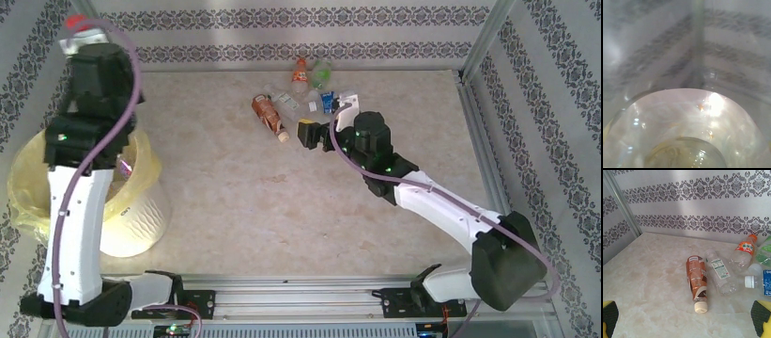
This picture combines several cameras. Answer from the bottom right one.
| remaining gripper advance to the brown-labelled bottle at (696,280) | 24 cm |
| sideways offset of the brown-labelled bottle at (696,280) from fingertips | 3 cm to the right |
